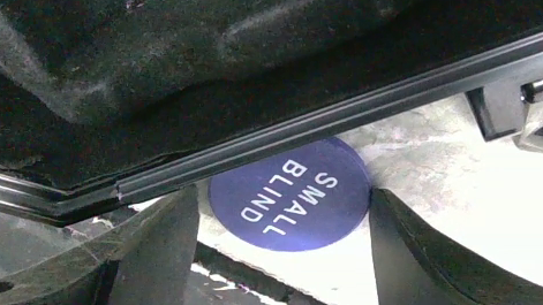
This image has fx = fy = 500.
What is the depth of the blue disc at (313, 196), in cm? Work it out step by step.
Real size ≈ 4.7 cm
Edge pixels: (224, 226), (368, 178)
Size in pixels = √((368 − 224)² + (226 − 178)²) = 152 px
Distance from the camera = focal length × real size ÷ size in pixels = 500 × 4.7 ÷ 152 = 15.5 cm
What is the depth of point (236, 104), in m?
0.078
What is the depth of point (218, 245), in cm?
16.5
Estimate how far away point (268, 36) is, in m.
0.073
